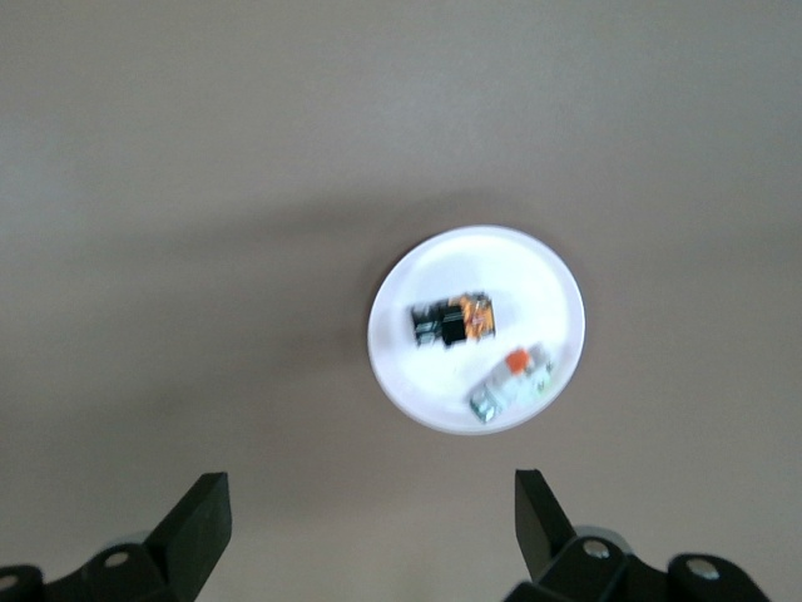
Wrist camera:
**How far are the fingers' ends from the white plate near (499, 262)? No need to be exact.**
Looks like 0.28 metres.

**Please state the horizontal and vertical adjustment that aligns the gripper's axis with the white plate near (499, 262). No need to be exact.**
It's 0.09 metres to the right and 0.06 metres up in the gripper's frame.

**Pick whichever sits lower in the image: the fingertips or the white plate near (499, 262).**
The fingertips are lower in the image.

